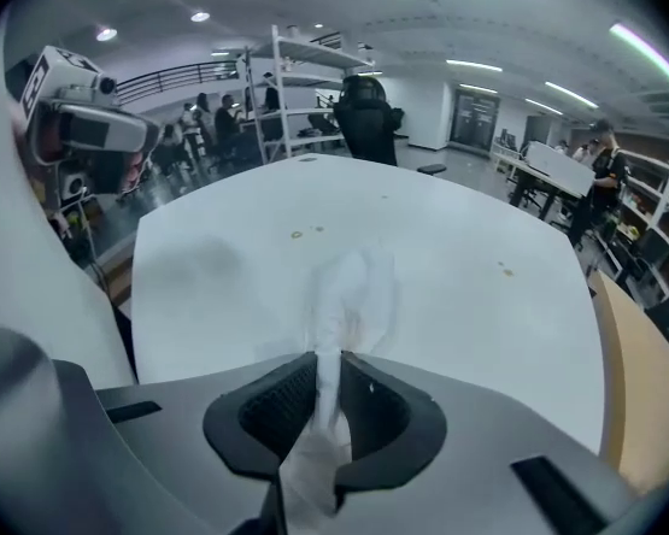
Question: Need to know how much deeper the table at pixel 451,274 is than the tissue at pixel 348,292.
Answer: 3.0 cm

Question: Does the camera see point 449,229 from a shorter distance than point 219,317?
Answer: no

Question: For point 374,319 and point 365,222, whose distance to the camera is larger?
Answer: point 365,222

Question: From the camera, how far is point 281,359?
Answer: 11.8 cm

